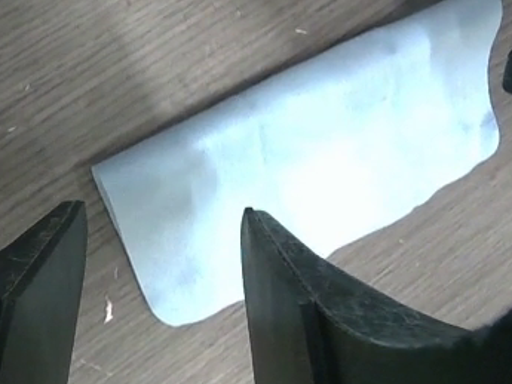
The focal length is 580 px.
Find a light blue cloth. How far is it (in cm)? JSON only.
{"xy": [349, 140], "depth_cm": 18.5}
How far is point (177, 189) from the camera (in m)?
0.17
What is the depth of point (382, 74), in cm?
17.7
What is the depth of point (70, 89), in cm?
15.5
